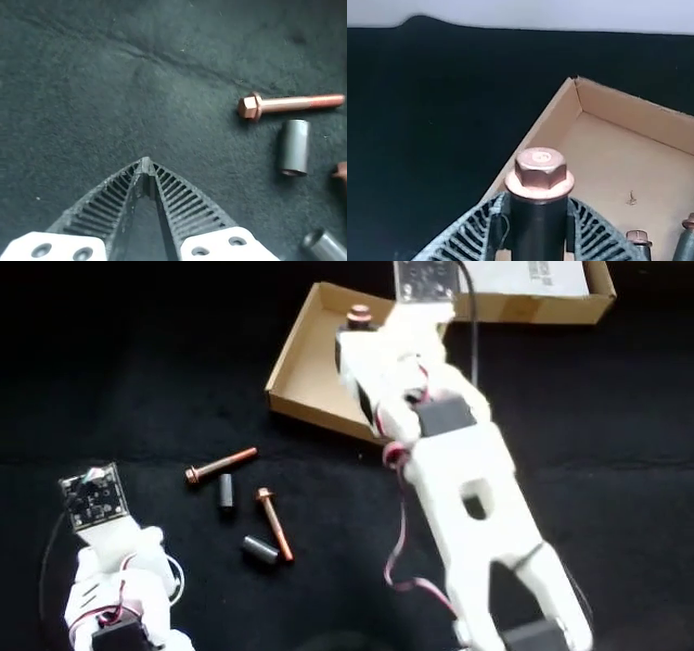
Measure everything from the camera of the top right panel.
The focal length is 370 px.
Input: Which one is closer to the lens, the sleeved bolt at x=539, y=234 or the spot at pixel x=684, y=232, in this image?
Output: the sleeved bolt at x=539, y=234
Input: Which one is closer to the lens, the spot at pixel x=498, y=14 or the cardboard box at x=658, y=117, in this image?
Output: the cardboard box at x=658, y=117
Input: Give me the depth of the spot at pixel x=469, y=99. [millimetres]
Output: 376 mm
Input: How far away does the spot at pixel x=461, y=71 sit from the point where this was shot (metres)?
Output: 0.40 m
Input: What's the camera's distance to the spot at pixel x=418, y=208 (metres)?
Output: 0.32 m
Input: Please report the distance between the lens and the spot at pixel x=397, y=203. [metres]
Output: 0.33 m
